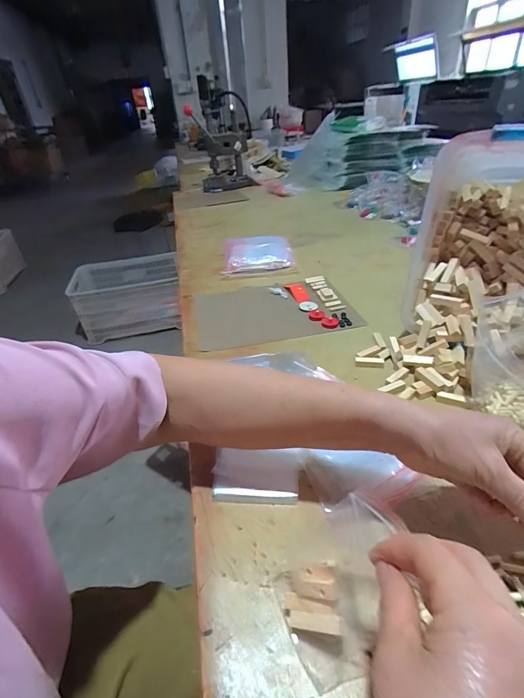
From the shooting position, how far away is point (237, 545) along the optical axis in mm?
316

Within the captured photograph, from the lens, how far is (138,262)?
2.31m

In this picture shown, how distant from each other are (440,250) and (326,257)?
38.5 cm

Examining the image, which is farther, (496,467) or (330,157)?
(330,157)

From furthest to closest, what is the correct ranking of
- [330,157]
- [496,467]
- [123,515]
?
1. [330,157]
2. [123,515]
3. [496,467]

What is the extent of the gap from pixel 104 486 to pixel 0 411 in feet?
4.12

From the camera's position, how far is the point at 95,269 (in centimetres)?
231.7

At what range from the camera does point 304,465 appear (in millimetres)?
379

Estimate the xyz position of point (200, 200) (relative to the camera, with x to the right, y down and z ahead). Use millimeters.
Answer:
(-286, -695, 1648)

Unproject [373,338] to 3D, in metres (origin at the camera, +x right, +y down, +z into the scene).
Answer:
(0.179, -0.017, 0.565)

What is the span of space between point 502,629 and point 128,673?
0.37m

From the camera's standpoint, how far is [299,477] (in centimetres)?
37.0

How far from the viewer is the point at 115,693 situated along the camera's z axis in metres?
0.34

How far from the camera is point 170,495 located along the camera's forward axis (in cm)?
120.1

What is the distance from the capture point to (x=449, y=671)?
0.14 m

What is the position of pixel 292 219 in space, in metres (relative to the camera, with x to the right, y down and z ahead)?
(0.102, -0.438, 1.191)

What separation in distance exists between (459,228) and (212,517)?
52.2cm

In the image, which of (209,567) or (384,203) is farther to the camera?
(384,203)

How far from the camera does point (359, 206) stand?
4.206ft

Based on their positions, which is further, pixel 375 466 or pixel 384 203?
pixel 384 203

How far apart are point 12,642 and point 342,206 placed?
4.561 ft

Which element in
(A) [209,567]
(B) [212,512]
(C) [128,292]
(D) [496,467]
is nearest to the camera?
(D) [496,467]

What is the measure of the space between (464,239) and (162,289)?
174.9 cm
